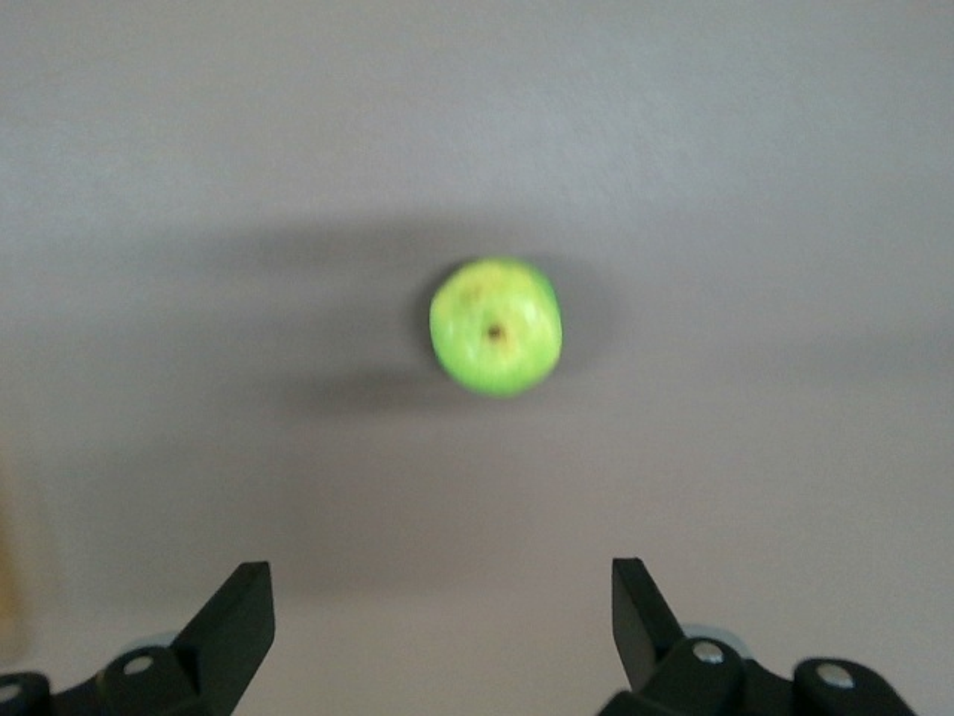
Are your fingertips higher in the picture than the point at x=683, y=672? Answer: Yes.
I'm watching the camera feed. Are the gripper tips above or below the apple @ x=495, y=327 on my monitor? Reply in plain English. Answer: In the image, the gripper tips are below the apple @ x=495, y=327.
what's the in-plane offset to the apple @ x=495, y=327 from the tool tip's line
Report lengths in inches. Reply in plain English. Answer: Approximately 0.8 inches to the right and 2.3 inches up.
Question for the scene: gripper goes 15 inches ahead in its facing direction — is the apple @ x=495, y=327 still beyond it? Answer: No
